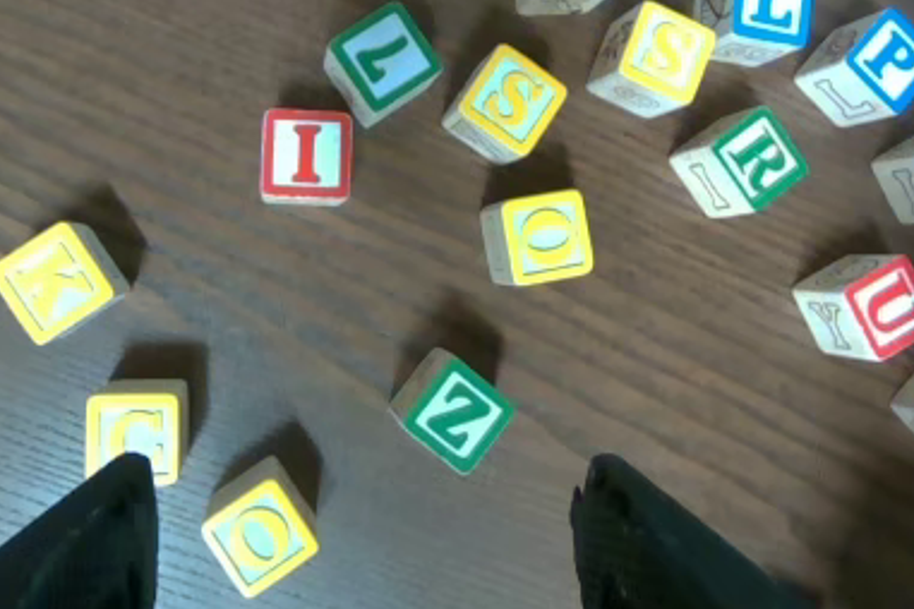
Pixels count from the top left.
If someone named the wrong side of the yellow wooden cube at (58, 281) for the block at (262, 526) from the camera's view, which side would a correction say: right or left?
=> right
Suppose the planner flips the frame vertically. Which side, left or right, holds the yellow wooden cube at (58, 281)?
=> left
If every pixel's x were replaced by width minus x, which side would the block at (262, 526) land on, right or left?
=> right
